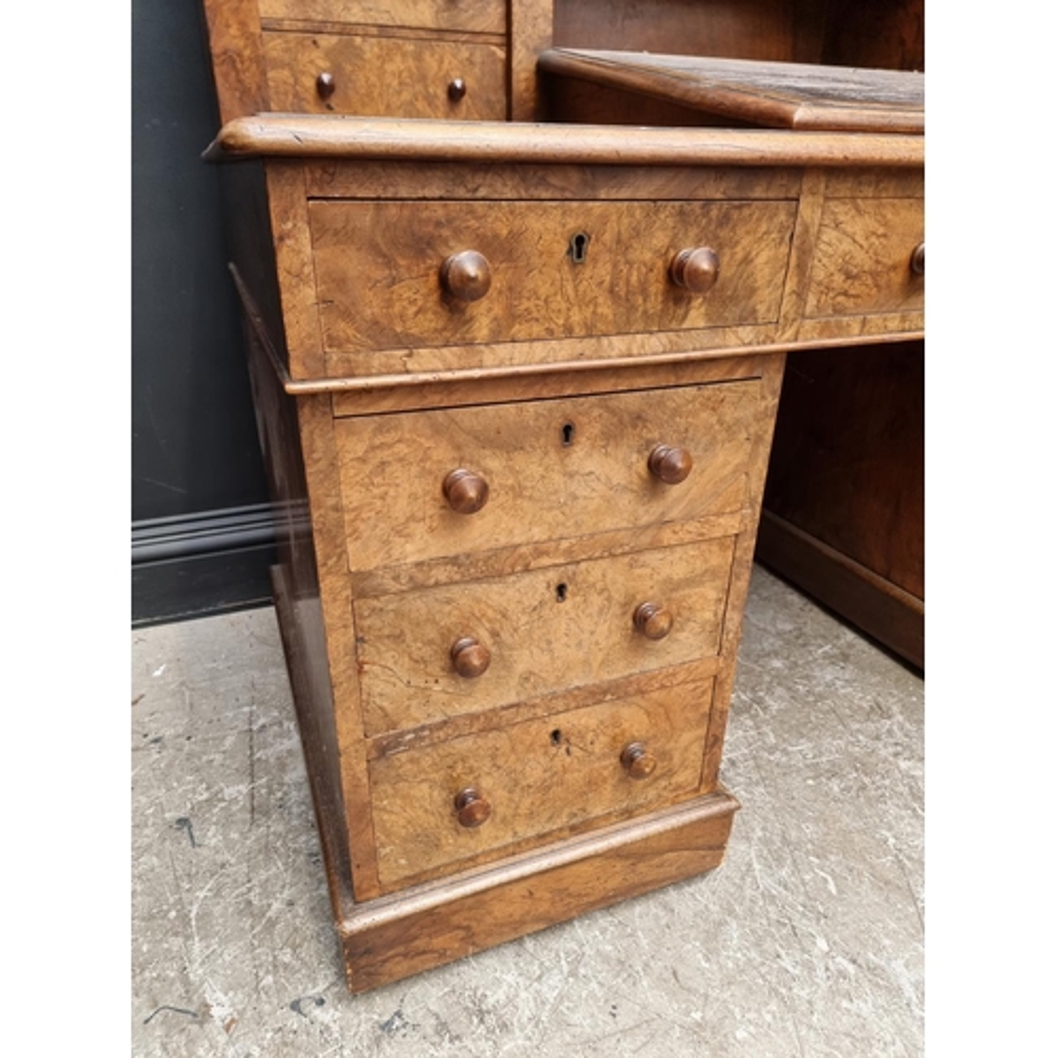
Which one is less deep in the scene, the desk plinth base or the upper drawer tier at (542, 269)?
the upper drawer tier
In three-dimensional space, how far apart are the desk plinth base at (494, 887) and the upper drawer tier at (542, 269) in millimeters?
595 millimetres
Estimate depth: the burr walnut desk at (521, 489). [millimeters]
946 millimetres
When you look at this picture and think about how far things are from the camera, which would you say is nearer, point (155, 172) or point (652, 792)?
point (652, 792)
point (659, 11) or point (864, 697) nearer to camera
point (659, 11)
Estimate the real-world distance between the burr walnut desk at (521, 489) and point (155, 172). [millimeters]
833 millimetres
